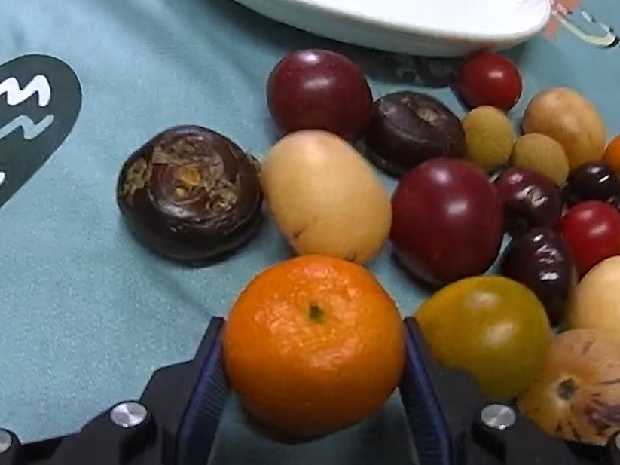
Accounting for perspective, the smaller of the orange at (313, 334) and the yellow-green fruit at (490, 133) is the yellow-green fruit.
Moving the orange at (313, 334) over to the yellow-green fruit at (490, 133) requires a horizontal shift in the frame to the right.
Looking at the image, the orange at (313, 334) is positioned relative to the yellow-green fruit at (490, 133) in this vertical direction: down.
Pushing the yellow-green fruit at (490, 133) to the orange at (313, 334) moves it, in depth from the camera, closer
